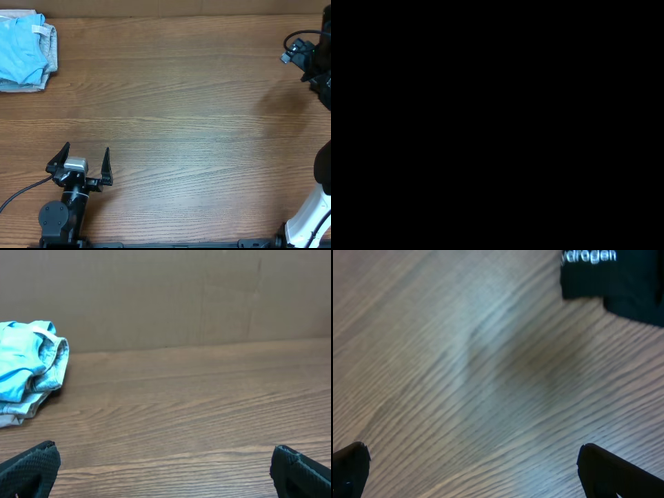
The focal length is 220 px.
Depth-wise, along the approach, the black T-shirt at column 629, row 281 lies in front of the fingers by 0.13 metres.
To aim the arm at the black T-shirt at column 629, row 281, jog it 0.13 metres to the right and 0.06 metres up.
